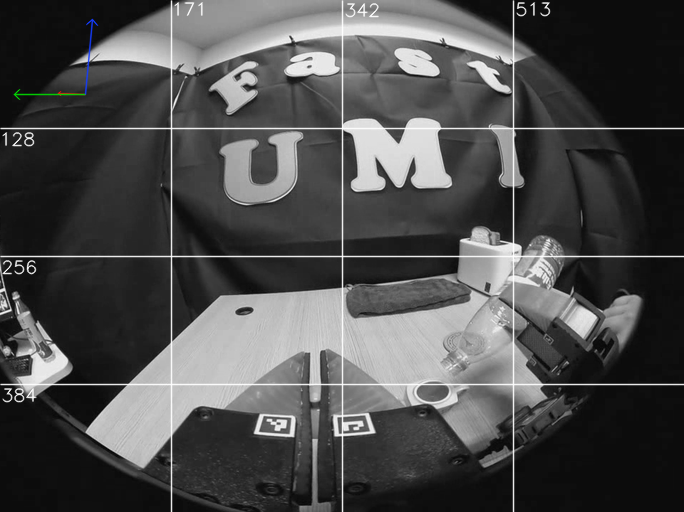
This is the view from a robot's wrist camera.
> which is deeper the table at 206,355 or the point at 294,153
The point at 294,153
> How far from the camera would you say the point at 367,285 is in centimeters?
About 66.9 cm
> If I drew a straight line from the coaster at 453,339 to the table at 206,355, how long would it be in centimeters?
About 49.7 cm
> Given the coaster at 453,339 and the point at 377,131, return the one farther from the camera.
The point at 377,131
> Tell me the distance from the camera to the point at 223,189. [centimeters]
About 67.3 cm
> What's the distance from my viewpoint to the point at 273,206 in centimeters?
About 68.7 cm
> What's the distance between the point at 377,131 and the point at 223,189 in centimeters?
About 56.9 cm
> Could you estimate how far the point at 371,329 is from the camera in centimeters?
About 48.3 cm
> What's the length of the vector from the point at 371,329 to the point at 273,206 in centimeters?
About 50.3 cm
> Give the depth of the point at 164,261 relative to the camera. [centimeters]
About 61.7 cm
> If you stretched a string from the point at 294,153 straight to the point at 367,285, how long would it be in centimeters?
About 53.9 cm
